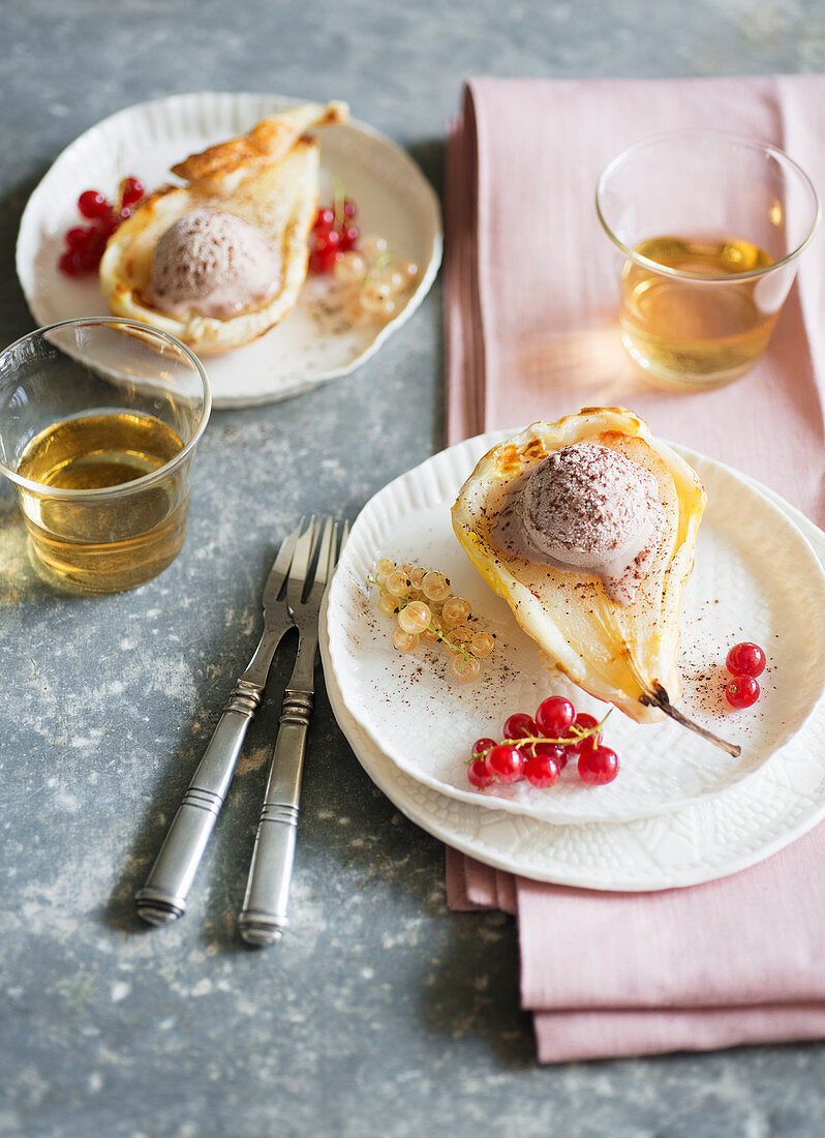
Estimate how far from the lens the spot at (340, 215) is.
roughly 61.6 cm
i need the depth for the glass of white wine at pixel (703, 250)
roughly 58.8 cm
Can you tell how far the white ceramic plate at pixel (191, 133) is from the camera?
roughly 64.5 cm
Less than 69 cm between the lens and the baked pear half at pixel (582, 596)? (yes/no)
yes
